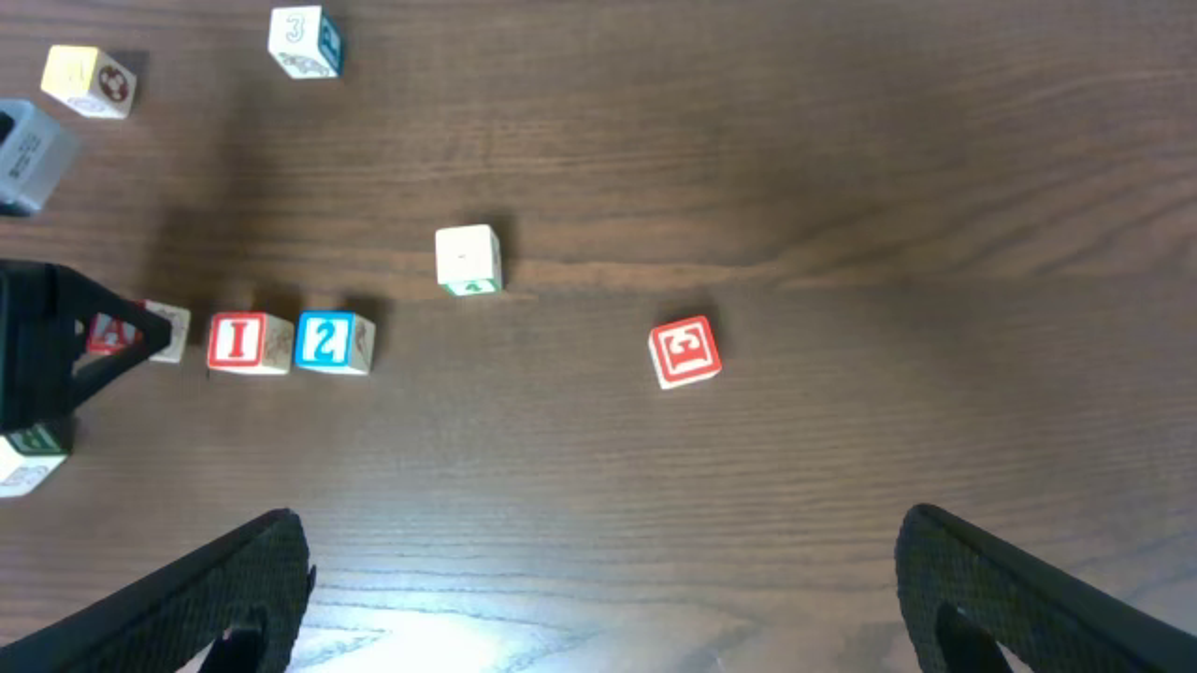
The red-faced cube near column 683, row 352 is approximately 3 cm in width.
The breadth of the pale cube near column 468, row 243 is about 3 cm.
